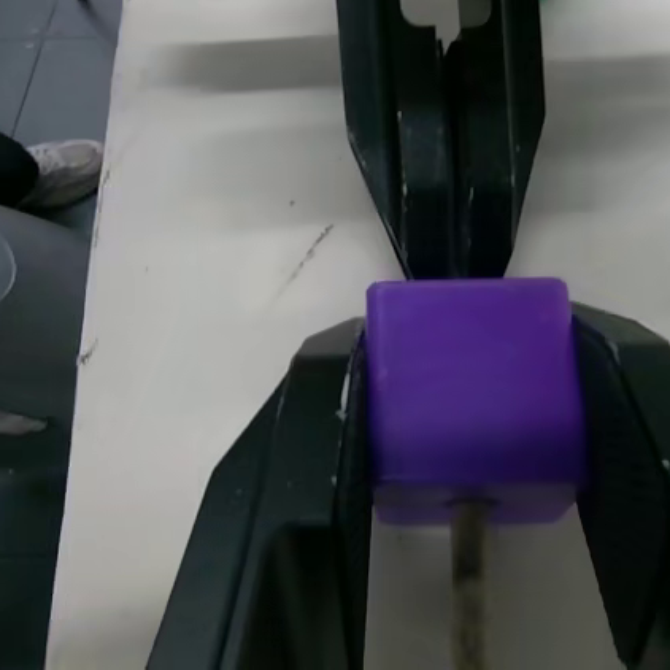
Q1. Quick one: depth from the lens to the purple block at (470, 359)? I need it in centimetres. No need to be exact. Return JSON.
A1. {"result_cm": 8}

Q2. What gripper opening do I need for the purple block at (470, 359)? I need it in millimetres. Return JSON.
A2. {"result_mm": 26}

